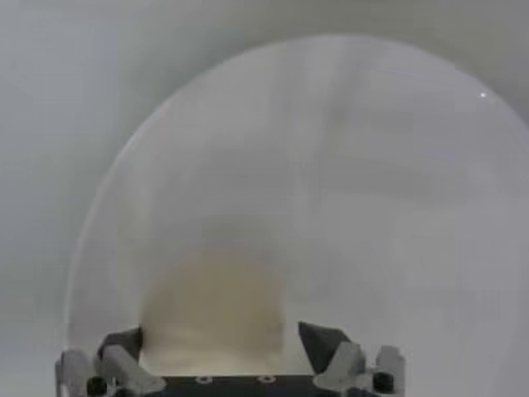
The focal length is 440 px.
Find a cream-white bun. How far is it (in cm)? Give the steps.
Position in the image: (215, 309)
Edge pixels: (141, 312), (285, 312)
Apparent span = 285 - 141 = 144 px
Actual span: about 8.3 cm
Depth = focal length * actual span / apparent span = 440 * 8.3 / 144 = 25.4 cm
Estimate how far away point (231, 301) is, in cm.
24.8
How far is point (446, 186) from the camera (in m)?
0.265
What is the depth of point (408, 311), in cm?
26.9
